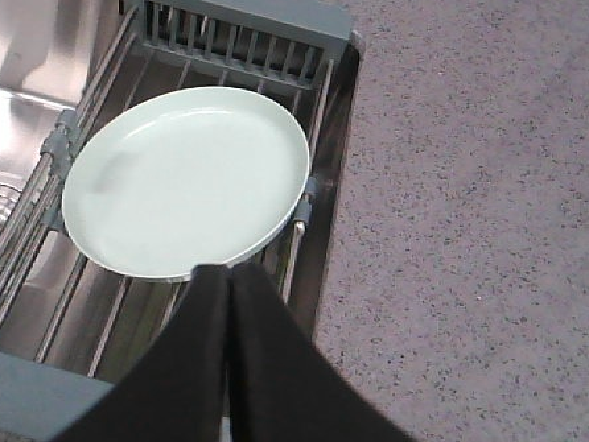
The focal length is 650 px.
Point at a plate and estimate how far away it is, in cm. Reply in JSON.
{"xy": [190, 181], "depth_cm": 48.6}
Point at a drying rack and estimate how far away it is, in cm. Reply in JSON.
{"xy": [197, 27], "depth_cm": 57.2}
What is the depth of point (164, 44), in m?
0.593
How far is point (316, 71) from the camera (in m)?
0.569
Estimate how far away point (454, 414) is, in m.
0.360
